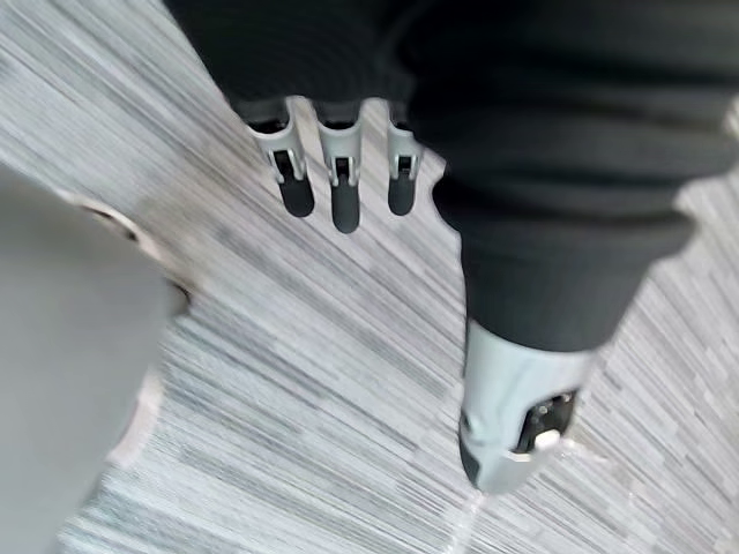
How far off is the surface at <352, 480> from whoever took this picture? About 61.1 centimetres from the camera.
Tell me: the surface at <306, 24> or the surface at <193, 134>, which is nearer the camera? The surface at <306, 24> is closer to the camera.
Am I right that the surface at <283, 121> is closer to the camera than the surface at <718, 395>, or not? Reply YES or NO. YES.
If you measured straight from the surface at <306, 24> to the surface at <283, 121> with a ruler, what would you get? approx 6.3 centimetres
Can you tell how far the surface at <404, 44> is from the camera? It's 6.1 centimetres away.
